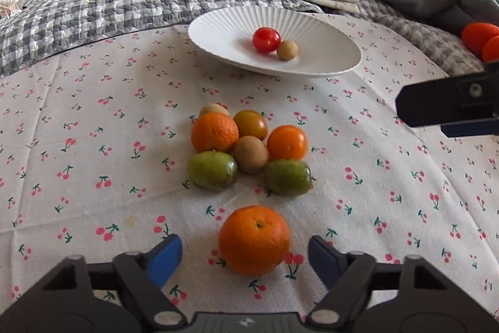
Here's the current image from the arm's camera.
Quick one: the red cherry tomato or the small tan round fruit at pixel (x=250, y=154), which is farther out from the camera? The red cherry tomato
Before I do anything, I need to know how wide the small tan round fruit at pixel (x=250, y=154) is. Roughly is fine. 0.03 meters
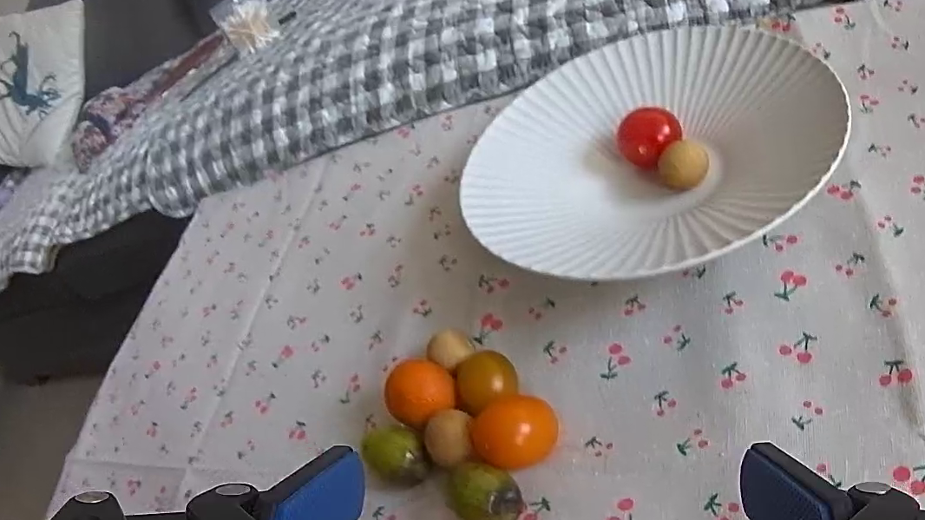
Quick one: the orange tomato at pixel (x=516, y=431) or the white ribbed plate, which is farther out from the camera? The white ribbed plate
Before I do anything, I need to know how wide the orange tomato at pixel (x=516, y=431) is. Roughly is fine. 0.04 meters
